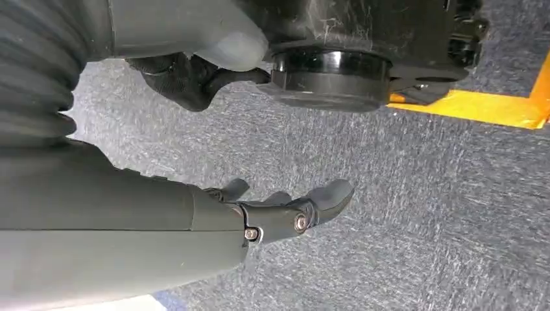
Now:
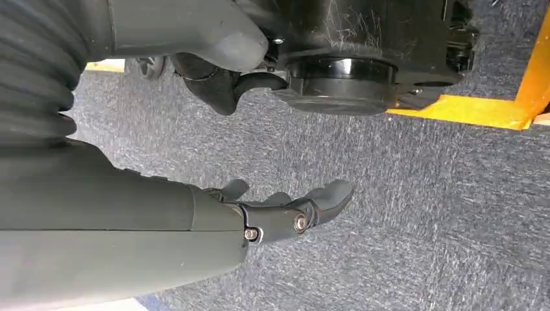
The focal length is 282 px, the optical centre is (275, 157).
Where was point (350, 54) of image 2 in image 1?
[336, 47]
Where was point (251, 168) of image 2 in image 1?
[252, 160]
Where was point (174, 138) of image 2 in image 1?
[177, 127]
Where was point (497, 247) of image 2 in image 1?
[501, 251]
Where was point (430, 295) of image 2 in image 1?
[429, 295]
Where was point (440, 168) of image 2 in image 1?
[445, 167]
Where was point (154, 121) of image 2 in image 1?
[158, 110]
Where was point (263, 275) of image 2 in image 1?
[262, 267]
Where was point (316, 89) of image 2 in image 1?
[299, 84]
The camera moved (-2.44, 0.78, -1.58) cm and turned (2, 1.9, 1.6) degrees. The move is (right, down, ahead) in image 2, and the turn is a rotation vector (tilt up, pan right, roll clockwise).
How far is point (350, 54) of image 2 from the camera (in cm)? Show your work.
Same point in image 1: (336, 47)
Lens distortion: small
Corrected for the turn = (336, 47) rotated by (-2, -1.9, -1.6) degrees = (323, 57)
Disparity in x = 323 − 350 = -27 px
Pixels from centre = 323 − 275 = 48 px
Depth = (focal length × move right − pixels from centre × move ahead) / disparity = (282 × (-2.44) − 48 × (-1.58)) / (-27) = (-688.08 − (-75.84)) / (-27) = -612.24 / (-27) = 22.7 cm
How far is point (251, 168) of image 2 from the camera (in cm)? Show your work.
Same point in image 1: (252, 160)
Lens distortion: small
Corrected for the turn = (252, 160) rotated by (-2, -1.9, -1.6) degrees = (243, 171)
Disparity in x = 243 − 251 = -8 px, too small to triangulate
Depth ≈ 98.8 cm
